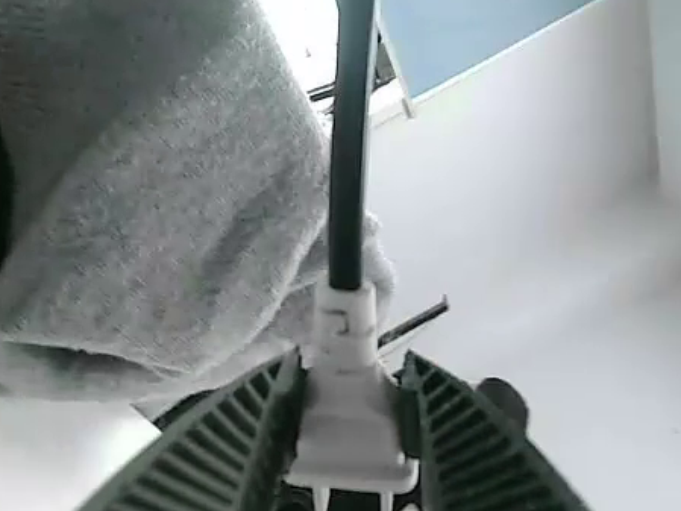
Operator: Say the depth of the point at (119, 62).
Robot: 373 mm.
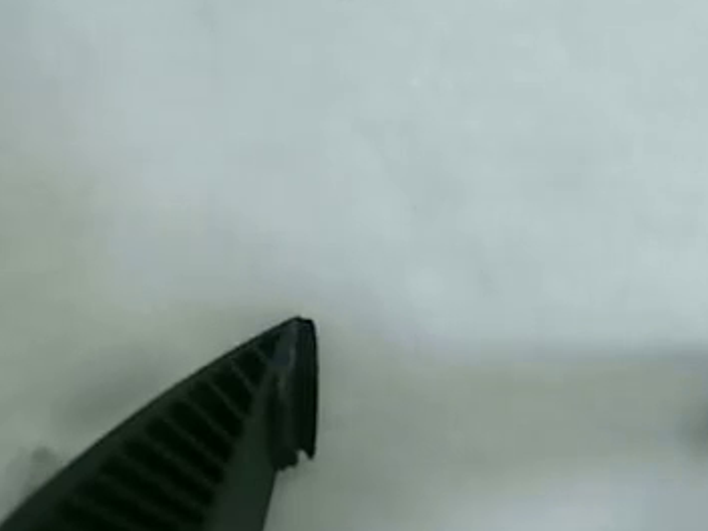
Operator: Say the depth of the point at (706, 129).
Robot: 116 mm.
